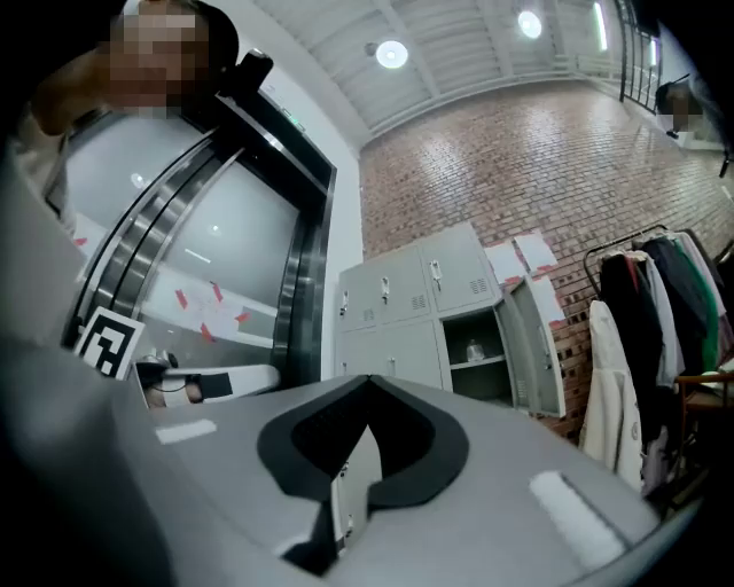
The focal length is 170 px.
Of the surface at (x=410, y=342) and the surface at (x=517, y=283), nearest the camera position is the surface at (x=517, y=283).
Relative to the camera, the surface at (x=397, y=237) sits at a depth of 64.3 inches.
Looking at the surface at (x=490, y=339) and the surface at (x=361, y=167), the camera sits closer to the surface at (x=490, y=339).
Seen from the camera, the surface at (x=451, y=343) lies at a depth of 35.6 inches.
